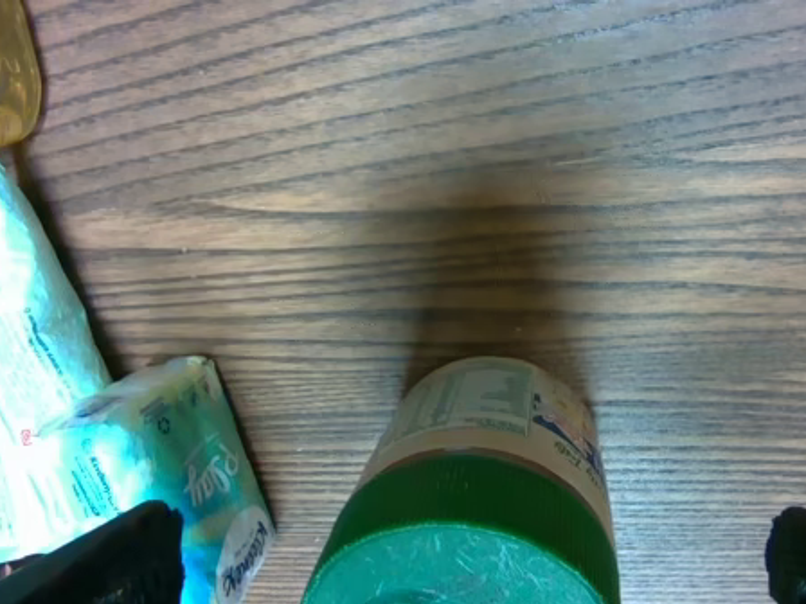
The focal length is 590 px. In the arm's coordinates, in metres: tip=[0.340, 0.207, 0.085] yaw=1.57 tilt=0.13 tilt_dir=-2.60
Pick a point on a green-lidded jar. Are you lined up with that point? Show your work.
Green-lidded jar: pixel (468, 563)
Where the gripper would land: (493, 491)
Error right in the image ≈ -0.004 m
Error up in the image ≈ -0.008 m
Image right, in the arm's axes = (cos(yaw), sin(yaw)) = (cos(1.57), sin(1.57)) = (0.001, 1.000)
Image up, in the arm's axes = (-sin(yaw), cos(yaw)) = (-1.000, 0.001)
Move = error right * image right + error up * image up = -0.004 * (0.001, 1.000) + (-0.008) * (-1.000, 0.001) = (0.008, -0.004) m
New position = tip + move = (0.340, 0.207) + (0.008, -0.004) = (0.348, 0.203) m
Distance to move = sqrt(0.008^2 + (-0.004)^2) = 0.009 m
Lined up (within 0.02 m)? 0.009 < 0.02, so yes
